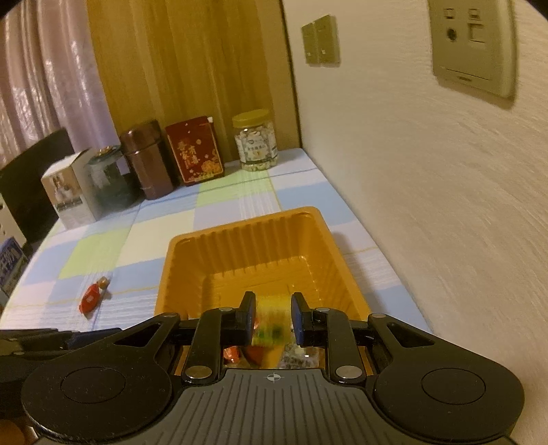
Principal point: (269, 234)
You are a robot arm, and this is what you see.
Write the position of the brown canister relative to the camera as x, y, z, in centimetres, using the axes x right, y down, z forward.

[-31.6, -21.9, 54.2]

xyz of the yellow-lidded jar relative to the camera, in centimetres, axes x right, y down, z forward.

[-4.5, -25.9, 56.6]

